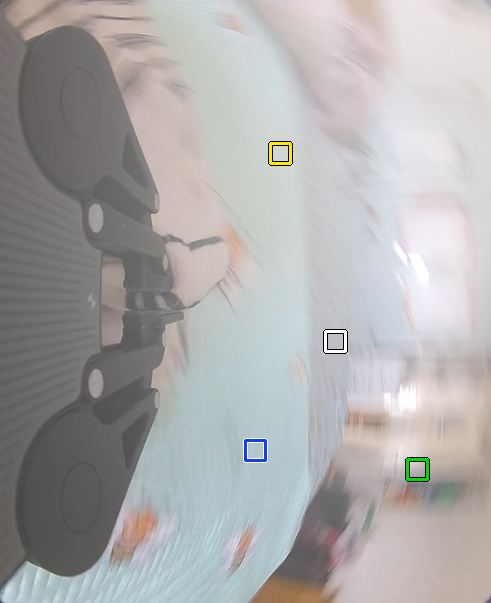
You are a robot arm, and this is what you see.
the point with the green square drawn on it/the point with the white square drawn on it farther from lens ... The point with the green square drawn on it
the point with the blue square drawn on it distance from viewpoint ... 46.4 centimetres
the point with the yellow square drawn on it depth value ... 61.6 centimetres
